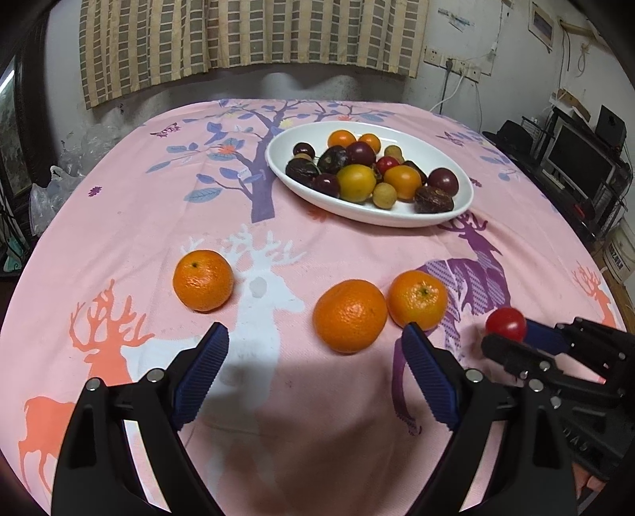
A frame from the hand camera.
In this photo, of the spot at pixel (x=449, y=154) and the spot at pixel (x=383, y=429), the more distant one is the spot at pixel (x=449, y=154).
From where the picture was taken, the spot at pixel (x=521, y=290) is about 18.5 cm away.
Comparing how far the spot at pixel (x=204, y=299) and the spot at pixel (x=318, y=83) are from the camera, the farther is the spot at pixel (x=318, y=83).
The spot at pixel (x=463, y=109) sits 88.4 cm from the camera.
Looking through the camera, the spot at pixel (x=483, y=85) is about 76.5 cm away.
